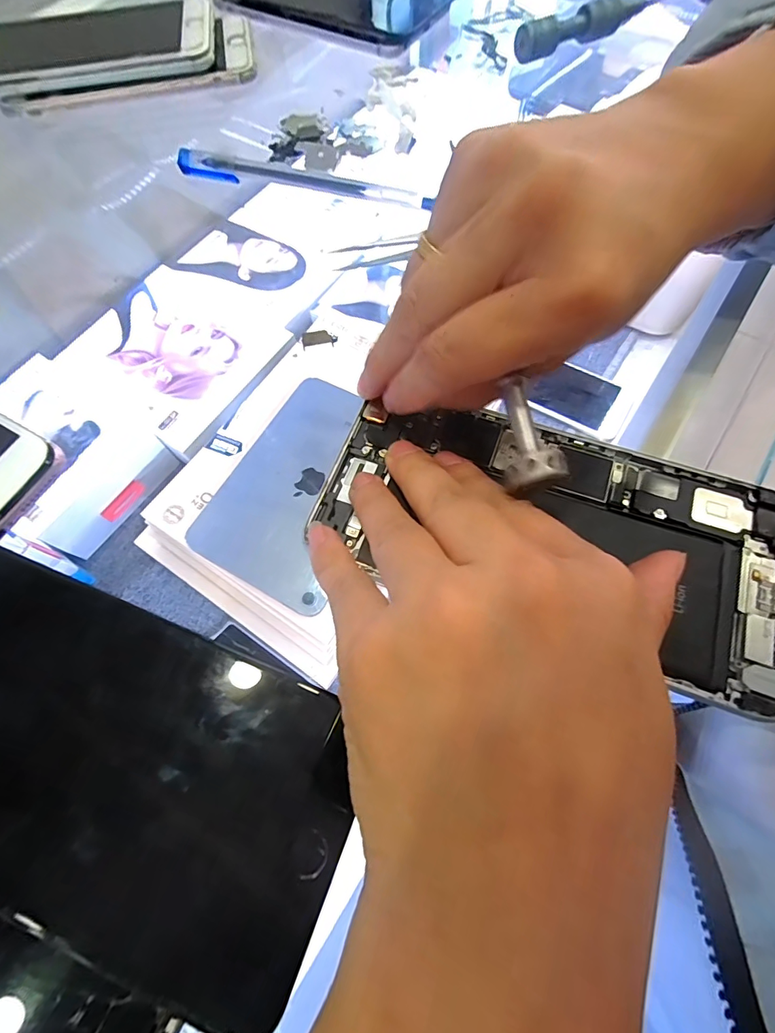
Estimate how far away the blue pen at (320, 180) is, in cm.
23.4
